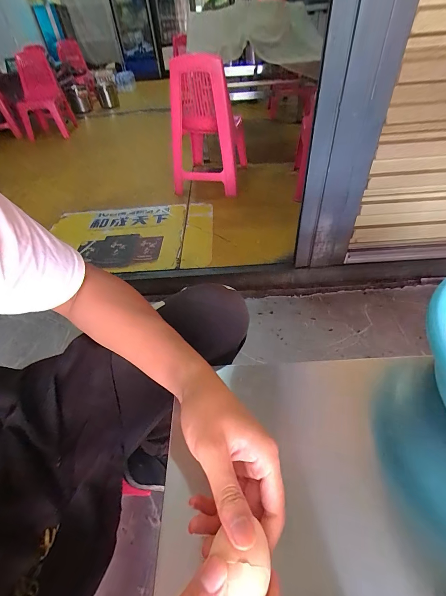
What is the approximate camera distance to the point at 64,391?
40.7 cm

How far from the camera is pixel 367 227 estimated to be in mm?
1090

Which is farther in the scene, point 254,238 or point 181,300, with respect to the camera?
point 254,238

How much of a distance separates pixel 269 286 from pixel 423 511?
98.0 cm

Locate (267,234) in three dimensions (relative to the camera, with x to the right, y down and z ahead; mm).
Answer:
(218, -312, 1436)

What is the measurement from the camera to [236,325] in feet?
1.435

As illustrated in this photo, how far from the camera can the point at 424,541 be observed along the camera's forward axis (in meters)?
0.317

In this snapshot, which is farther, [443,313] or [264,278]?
[264,278]

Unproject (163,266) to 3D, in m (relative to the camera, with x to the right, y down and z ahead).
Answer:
(-0.264, -0.136, 1.285)

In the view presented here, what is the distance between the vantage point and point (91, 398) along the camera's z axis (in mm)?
399

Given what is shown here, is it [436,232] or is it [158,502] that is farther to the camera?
[436,232]

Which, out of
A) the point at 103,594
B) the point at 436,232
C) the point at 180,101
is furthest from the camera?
the point at 180,101

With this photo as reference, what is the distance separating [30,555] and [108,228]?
1395mm

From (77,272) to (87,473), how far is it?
26.3 cm

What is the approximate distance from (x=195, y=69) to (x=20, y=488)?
5.630 ft

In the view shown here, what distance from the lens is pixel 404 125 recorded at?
0.822m

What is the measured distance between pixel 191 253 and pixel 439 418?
1.147 m

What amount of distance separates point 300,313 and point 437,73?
78.9 centimetres

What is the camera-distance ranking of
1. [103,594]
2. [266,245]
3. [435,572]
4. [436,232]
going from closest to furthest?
1. [435,572]
2. [103,594]
3. [436,232]
4. [266,245]

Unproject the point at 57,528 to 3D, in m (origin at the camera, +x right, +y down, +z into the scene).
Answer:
(-0.203, 0.282, 0.359)

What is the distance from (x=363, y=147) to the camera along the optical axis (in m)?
0.866

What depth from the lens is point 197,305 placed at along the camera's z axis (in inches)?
17.01

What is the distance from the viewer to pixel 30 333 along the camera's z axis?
114.9 centimetres
